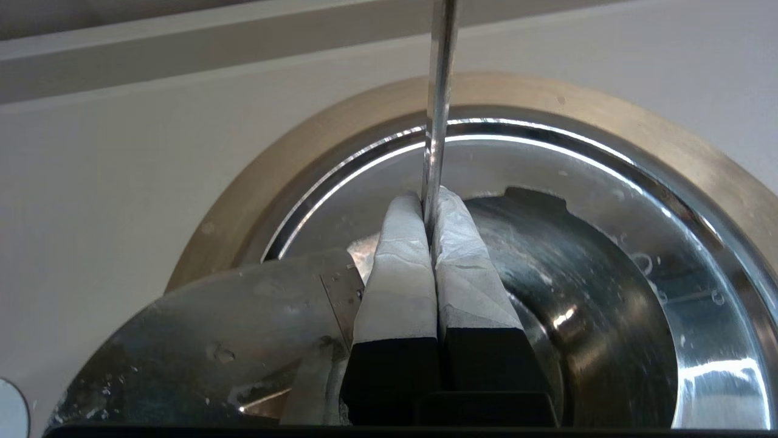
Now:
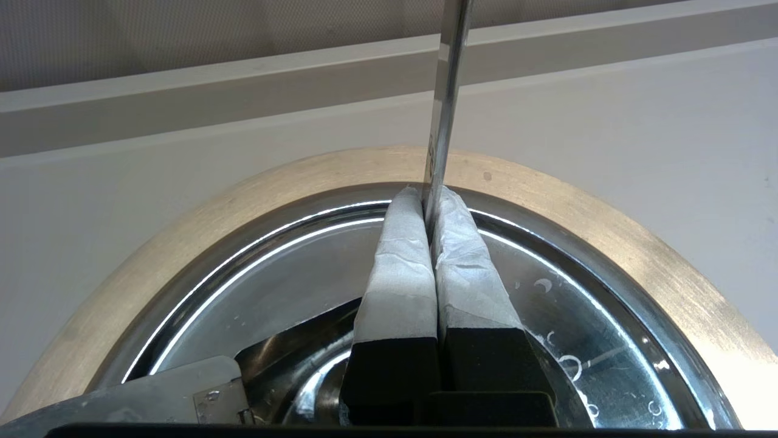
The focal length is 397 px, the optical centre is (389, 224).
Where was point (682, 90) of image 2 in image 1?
[727, 47]
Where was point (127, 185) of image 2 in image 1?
[231, 135]
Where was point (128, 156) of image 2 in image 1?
[228, 110]
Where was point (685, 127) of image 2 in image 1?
[728, 81]
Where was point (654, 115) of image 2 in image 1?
[699, 70]
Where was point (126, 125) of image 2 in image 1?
[222, 84]
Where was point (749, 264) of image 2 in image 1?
out of view
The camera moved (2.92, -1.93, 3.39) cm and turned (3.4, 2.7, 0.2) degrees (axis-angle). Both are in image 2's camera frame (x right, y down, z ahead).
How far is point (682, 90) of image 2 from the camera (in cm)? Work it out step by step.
In image 1: (727, 47)
Lens distortion: small
Corrected for the turn = (727, 47) rotated by (-3.4, -2.7, -0.2) degrees = (688, 79)
Disparity in y = 79 − 90 = -11 px
Pixels from centre = 79 − 224 = -145 px
Depth = (focal length × move down − pixels from centre × move ahead) / disparity = (397 × (-1.93) − (-145) × 3.39) / (-11) = (-766.21 − (-491.55)) / (-11) = -274.66 / (-11) = 25.0 cm
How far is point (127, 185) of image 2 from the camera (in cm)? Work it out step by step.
In image 1: (231, 135)
Lens distortion: small
Corrected for the turn = (231, 135) rotated by (-3.4, -2.7, -0.2) degrees = (211, 159)
Disparity in x = 211 − 127 = 84 px
Pixels from centre = 211 − 389 = -178 px
Depth = (focal length × move right − pixels from centre × move ahead) / disparity = (397 × 2.92 − (-178) × 3.39) / 84 = (1159.24 − (-603.42)) / 84 = 1762.66 / 84 = 21.0 cm
